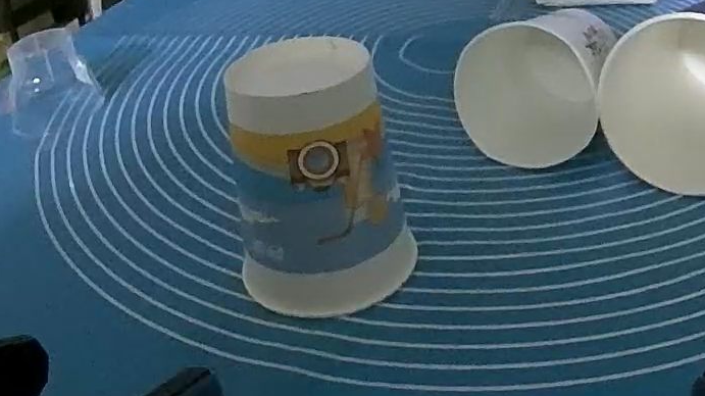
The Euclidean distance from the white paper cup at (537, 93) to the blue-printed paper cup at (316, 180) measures 12.6 cm.
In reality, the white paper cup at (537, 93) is 6.6 cm wide.
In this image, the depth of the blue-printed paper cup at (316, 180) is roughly 25.3 cm.
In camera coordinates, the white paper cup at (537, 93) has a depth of 34.0 cm.
